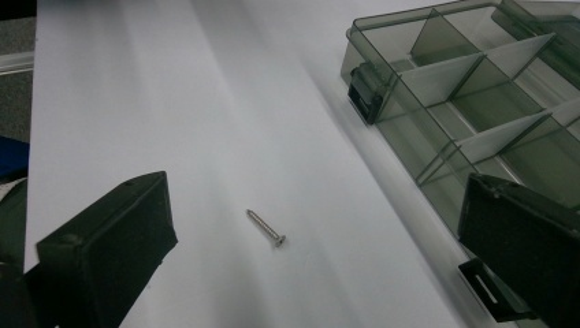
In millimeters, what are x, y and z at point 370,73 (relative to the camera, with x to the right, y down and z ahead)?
(46, -51, 168)

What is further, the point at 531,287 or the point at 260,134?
the point at 260,134

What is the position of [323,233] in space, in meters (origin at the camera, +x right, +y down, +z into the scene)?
(0.017, 0.036, 0.152)

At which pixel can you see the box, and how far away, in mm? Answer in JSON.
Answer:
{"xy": [472, 88], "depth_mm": 188}

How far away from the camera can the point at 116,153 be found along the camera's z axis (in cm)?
16.5

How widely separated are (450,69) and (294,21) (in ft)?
0.426

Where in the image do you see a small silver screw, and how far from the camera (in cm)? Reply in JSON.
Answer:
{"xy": [266, 227], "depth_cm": 14.8}

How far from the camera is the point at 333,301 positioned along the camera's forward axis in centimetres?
13.5

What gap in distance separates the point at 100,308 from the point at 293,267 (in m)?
0.094

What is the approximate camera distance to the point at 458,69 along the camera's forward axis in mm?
178

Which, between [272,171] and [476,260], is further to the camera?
[272,171]

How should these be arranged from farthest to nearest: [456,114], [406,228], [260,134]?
[456,114] > [260,134] > [406,228]

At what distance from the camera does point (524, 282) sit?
6.9 centimetres

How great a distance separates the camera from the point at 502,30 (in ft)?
0.723

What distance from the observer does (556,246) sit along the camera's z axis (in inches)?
2.41

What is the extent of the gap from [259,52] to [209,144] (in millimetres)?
88

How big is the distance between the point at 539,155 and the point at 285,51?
0.568 ft

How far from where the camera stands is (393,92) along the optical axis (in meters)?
0.160

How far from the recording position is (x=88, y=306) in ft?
0.183
